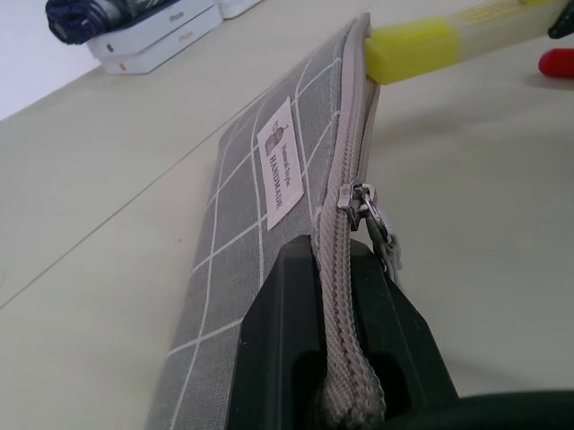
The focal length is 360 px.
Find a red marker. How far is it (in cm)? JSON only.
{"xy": [557, 63], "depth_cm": 22.6}
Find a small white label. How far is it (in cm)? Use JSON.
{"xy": [275, 138], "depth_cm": 15.2}
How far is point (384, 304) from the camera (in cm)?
6.5
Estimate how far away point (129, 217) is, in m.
0.24
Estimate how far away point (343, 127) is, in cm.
10.2
